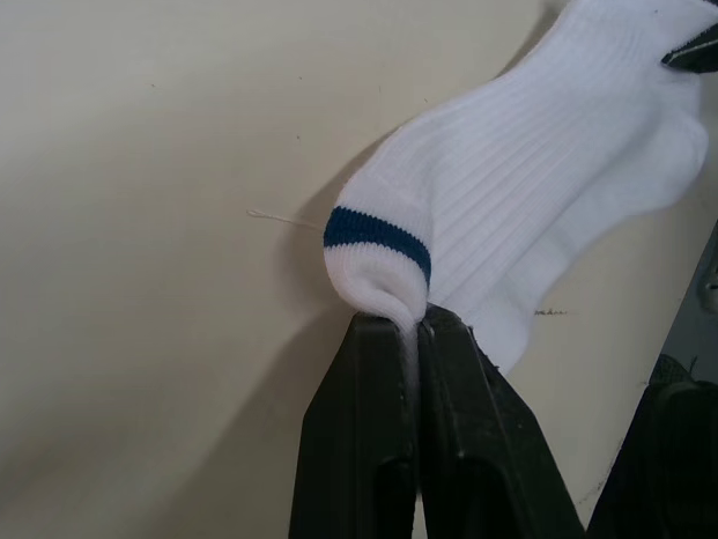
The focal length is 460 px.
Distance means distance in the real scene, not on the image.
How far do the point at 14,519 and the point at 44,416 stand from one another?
0.014 metres

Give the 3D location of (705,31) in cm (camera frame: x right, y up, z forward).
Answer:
(13.3, 9.1, 17.5)

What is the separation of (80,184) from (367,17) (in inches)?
3.32

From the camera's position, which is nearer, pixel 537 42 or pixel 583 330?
pixel 583 330

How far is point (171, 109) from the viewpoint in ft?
0.292

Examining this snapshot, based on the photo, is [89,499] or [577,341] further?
[577,341]

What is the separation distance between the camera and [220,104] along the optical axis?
0.094 meters

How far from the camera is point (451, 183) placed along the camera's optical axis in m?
0.111

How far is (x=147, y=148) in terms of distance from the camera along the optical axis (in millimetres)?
85

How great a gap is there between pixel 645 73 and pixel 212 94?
15.9cm

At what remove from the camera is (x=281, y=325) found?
88mm

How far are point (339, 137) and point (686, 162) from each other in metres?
0.139

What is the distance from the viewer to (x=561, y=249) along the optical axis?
12.8 cm

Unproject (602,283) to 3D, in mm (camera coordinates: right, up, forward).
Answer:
(75, -4, 140)

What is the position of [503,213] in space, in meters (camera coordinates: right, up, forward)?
(0.036, 0.014, 0.116)

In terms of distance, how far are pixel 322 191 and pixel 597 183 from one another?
9.4 cm

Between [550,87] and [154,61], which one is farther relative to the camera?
[550,87]

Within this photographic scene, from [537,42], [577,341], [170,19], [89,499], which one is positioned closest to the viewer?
[89,499]

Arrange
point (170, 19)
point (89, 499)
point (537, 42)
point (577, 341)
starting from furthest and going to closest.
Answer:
point (537, 42) → point (577, 341) → point (170, 19) → point (89, 499)

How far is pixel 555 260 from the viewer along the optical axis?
0.413 ft

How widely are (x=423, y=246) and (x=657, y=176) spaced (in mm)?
116

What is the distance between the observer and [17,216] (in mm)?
73

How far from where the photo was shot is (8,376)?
68 mm
